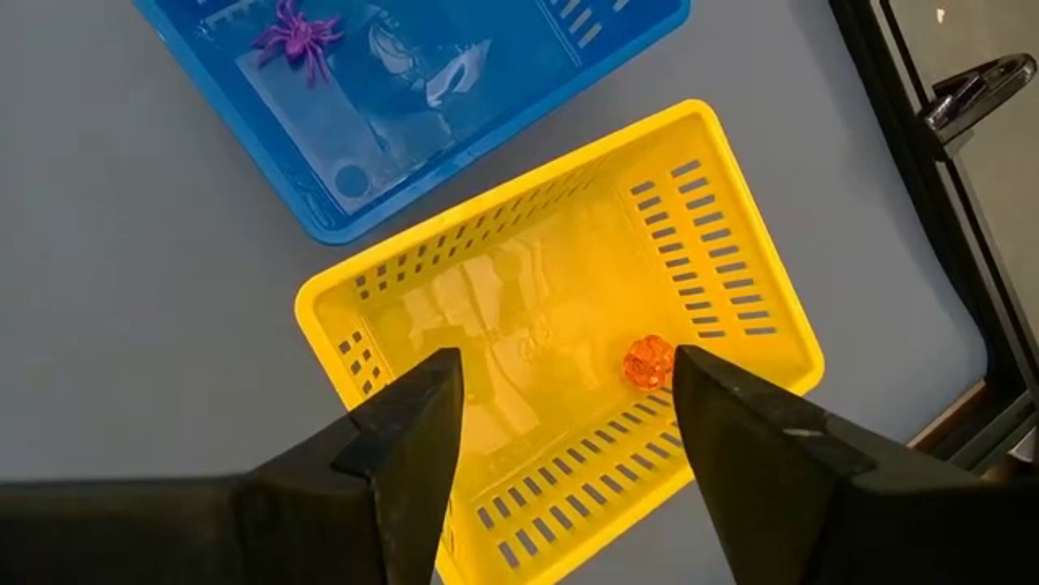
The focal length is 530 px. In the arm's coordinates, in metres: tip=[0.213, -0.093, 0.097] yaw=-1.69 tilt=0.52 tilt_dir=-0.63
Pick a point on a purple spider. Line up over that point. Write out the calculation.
Purple spider: pixel (304, 34)
Going straight down, the gripper lands at: (471, 359)
Offset right in the picture ~ -0.067 m
Offset up in the picture ~ 0.121 m
Picture right, in the arm's axes = (cos(yaw), sin(yaw)) = (cos(-1.69), sin(-1.69)) = (-0.119, -0.993)
Picture up, in the arm's axes = (-sin(yaw), cos(yaw)) = (0.993, -0.119)
Move = offset right * picture right + offset up * picture up = -0.067 * (-0.119, -0.993) + 0.121 * (0.993, -0.119) = (0.128, 0.052) m
New position = tip + move = (0.213, -0.093) + (0.128, 0.052) = (0.341, -0.041) m
Length of the move = sqrt(0.128**2 + 0.052**2) = 0.138 m
Lined up before moving (within 0.02 m)? 0.138 >= 0.02, so no
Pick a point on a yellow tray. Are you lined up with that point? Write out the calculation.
Yellow tray: pixel (611, 251)
Going straight down, the gripper lands at: (471, 359)
Offset right in the picture ~ 0.061 m
Offset up in the picture ~ 0.046 m
Picture right, in the arm's axes = (cos(yaw), sin(yaw)) = (cos(-1.69), sin(-1.69)) = (-0.119, -0.993)
Picture up, in the arm's axes = (-sin(yaw), cos(yaw)) = (0.993, -0.119)
Move = offset right * picture right + offset up * picture up = 0.061 * (-0.119, -0.993) + 0.046 * (0.993, -0.119) = (0.038, -0.066) m
New position = tip + move = (0.213, -0.093) + (0.038, -0.066) = (0.251, -0.159) m
Length of the move = sqrt(0.038**2 + (-0.066)**2) = 0.076 m
Lined up (within 0.02 m)? 0.076 >= 0.02, so no
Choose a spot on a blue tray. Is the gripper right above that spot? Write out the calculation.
Blue tray: pixel (452, 67)
Going straight down, the gripper lands at: (471, 359)
Offset right in the picture ~ -0.010 m
Offset up in the picture ~ 0.118 m
Picture right, in the arm's axes = (cos(yaw), sin(yaw)) = (cos(-1.69), sin(-1.69)) = (-0.119, -0.993)
Picture up, in the arm's axes = (-sin(yaw), cos(yaw)) = (0.993, -0.119)
Move = offset right * picture right + offset up * picture up = -0.010 * (-0.119, -0.993) + 0.118 * (0.993, -0.119) = (0.118, -0.004) m
New position = tip + move = (0.213, -0.093) + (0.118, -0.004) = (0.331, -0.097) m
Length of the move = sqrt(0.118**2 + (-0.004)**2) = 0.118 m
Lined up (within 0.02 m)? 0.118 >= 0.02, so no
